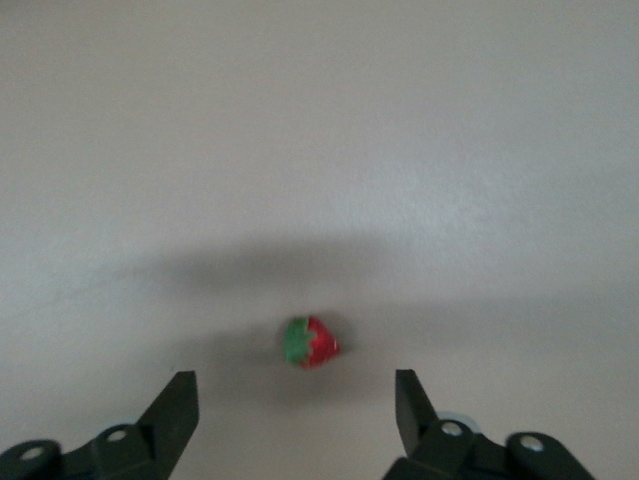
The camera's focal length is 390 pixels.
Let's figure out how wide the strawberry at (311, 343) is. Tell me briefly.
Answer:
1.4 in
